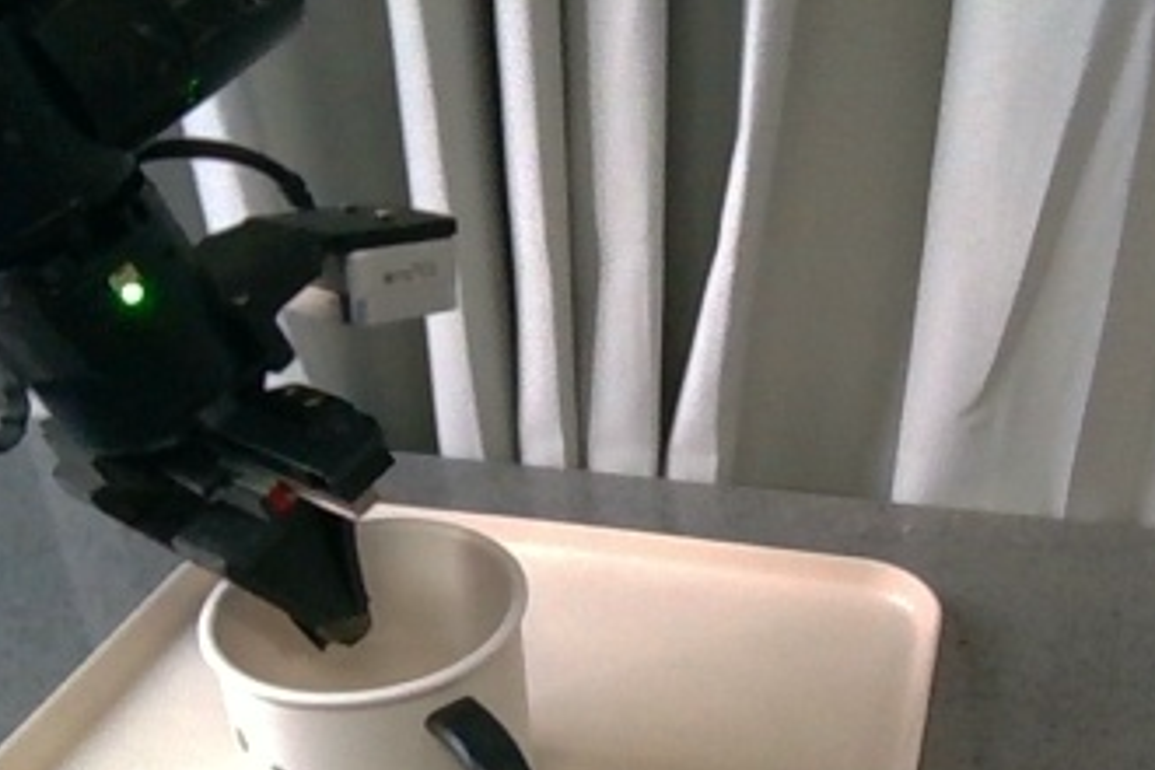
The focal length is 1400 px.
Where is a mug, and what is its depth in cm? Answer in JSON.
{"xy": [379, 747], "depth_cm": 39.1}
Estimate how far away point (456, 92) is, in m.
0.572
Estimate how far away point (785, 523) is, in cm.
63.2
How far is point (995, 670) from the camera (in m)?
0.537
